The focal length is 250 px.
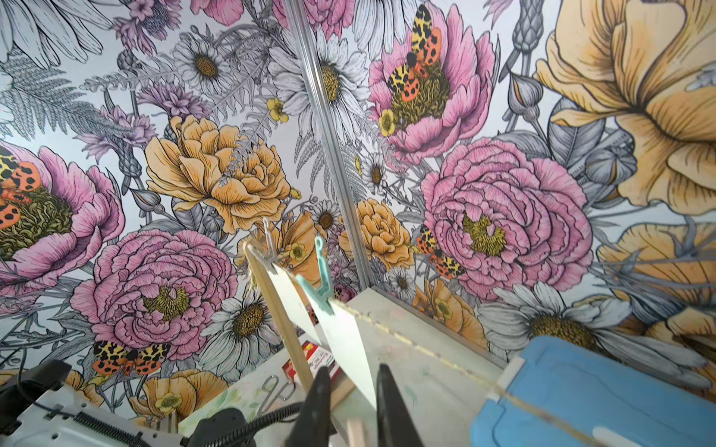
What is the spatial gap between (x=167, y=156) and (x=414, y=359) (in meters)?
0.786

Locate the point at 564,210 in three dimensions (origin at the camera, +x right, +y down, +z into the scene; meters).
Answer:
(0.345, -0.036, 0.404)

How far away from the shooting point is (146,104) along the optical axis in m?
0.565

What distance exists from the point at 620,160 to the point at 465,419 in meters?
0.505

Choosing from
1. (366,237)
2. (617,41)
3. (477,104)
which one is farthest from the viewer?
(366,237)

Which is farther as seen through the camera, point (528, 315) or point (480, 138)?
point (528, 315)

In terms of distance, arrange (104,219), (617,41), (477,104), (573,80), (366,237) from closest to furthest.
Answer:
1. (617,41)
2. (573,80)
3. (477,104)
4. (104,219)
5. (366,237)

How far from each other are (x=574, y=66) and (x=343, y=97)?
1.737 ft

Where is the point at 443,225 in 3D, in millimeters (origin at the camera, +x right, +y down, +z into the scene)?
(229, -19, 622)

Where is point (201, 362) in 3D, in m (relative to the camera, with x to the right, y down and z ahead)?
(-0.438, 0.351, 0.731)

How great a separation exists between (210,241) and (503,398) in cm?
72.2

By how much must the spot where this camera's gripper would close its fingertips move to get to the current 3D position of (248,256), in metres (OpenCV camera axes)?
(-0.162, -0.018, 0.297)

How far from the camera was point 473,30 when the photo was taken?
407mm

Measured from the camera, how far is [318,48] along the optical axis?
71.9cm

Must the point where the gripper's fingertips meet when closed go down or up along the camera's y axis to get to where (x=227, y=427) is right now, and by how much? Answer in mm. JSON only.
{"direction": "down", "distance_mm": 180}

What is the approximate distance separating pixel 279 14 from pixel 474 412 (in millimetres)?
1034

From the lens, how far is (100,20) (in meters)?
0.504

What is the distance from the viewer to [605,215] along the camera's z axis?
0.366 meters

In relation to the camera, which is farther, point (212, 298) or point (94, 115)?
point (212, 298)

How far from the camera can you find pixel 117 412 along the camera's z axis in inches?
25.08

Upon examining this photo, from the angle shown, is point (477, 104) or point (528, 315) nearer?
point (477, 104)

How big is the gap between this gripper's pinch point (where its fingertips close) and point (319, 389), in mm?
20

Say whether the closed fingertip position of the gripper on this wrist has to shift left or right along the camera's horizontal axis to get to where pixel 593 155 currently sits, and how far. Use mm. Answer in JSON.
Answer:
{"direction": "right", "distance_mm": 339}

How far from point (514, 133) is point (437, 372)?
523 mm

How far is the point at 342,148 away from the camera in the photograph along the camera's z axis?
0.826 meters

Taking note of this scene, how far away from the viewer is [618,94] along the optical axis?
31.0 centimetres

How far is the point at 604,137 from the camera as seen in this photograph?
1.098 ft
